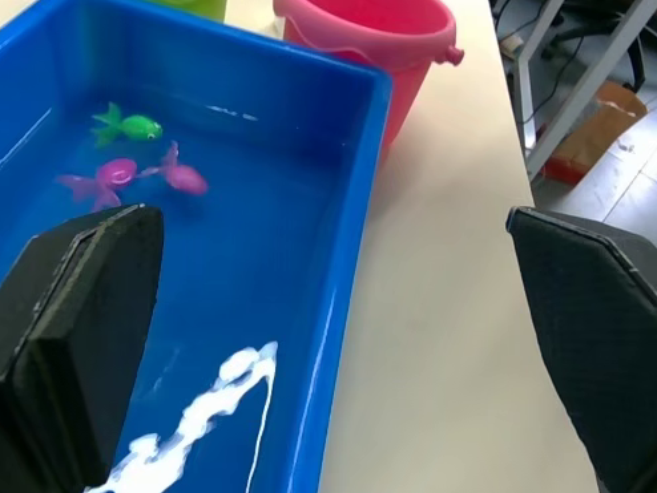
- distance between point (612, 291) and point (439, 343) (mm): 220
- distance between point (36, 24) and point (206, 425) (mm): 219
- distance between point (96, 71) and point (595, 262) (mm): 323
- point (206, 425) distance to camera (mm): 209
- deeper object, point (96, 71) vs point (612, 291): point (96, 71)
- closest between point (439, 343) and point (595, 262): point (595, 262)
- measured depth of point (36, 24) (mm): 262
